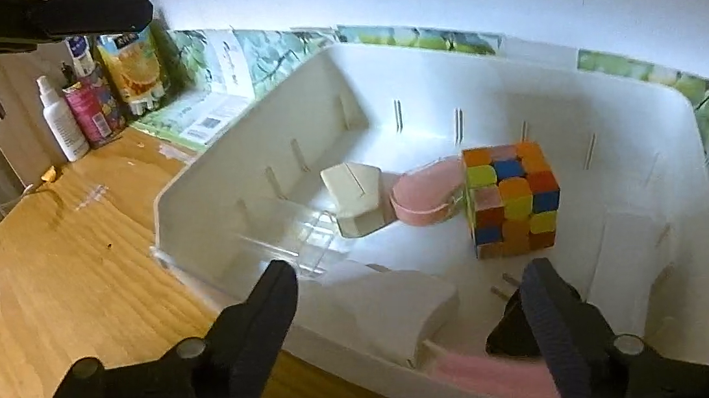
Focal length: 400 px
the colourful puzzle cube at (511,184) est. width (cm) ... 6
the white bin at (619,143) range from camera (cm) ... 29
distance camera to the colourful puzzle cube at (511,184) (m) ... 0.24
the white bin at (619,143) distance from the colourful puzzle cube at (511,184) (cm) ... 12
